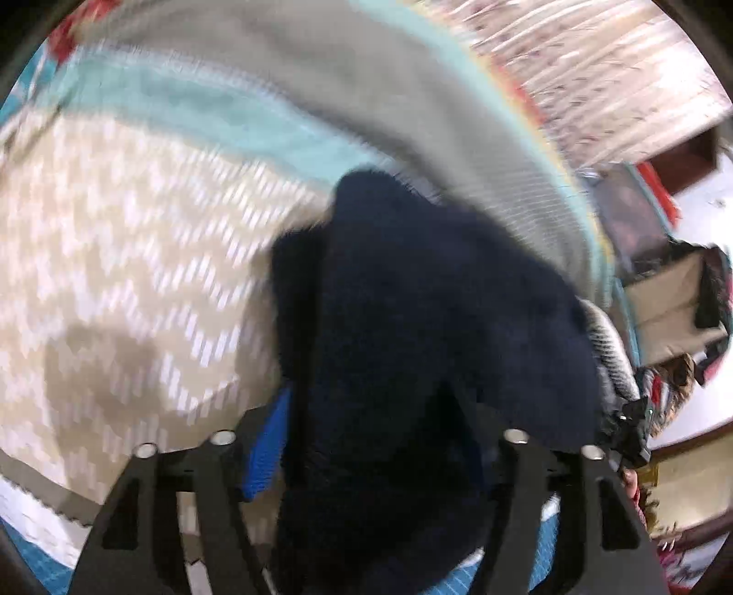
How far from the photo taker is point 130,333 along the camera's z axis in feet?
0.356

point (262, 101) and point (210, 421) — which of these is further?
point (262, 101)

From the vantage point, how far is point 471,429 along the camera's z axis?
0.282 ft

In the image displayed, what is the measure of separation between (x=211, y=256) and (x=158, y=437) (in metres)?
0.109

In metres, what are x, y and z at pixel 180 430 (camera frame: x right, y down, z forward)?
(-0.094, 0.061, 0.108)

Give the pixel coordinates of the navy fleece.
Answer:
(426, 330)

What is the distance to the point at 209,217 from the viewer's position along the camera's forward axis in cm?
15.8

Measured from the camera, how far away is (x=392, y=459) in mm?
103

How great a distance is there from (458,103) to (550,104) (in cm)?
102.5

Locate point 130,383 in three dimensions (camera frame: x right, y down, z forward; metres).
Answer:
(-0.119, 0.038, 0.101)

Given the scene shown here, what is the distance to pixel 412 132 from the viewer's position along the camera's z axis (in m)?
0.287

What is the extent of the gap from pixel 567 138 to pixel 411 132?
4.196ft

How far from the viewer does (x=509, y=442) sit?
7.1 centimetres

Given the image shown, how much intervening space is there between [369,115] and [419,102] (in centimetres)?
8.3

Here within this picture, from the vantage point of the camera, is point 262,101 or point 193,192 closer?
point 193,192

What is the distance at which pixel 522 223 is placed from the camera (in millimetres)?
427

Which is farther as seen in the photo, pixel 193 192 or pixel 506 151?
pixel 506 151

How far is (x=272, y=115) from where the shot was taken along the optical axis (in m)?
0.210
